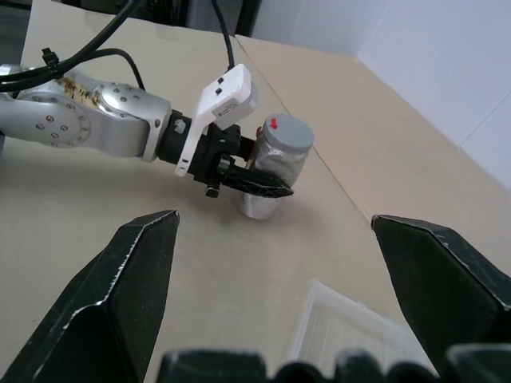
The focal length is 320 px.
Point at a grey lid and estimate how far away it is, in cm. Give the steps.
Position in the image: (286, 132)
Opposite edges: (264, 125), (313, 142)
Apparent size = sqrt((313 - 264)^2 + (142 - 125)^2) = 52 px
Real size ≈ 5.1 cm
Depth = focal length * real size / apparent size = 320 * 5.1 / 52 = 31.4 cm
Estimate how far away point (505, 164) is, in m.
0.625
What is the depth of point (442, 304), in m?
0.069
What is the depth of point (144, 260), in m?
0.072
